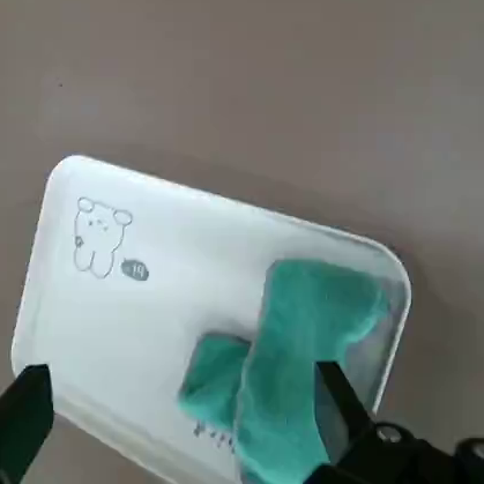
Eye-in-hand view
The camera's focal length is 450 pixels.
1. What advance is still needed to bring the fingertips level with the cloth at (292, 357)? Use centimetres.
Estimated 12.3 centimetres.
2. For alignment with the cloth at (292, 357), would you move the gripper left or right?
I'd say right.
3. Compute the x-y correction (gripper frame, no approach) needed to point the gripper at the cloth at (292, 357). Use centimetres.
Move 5.9 centimetres to the right and 5.5 centimetres down.
